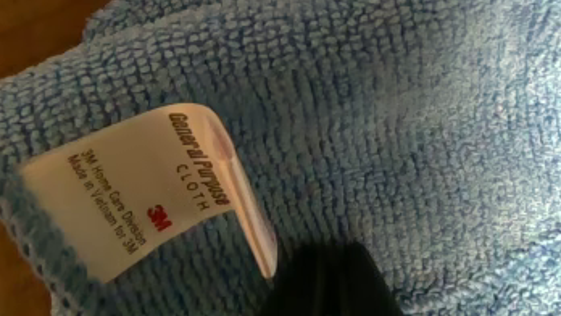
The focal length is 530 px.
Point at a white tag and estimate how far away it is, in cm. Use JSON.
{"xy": [155, 189], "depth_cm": 7.9}
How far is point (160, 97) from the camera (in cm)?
7.8
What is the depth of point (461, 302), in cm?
9.4
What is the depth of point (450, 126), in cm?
8.9
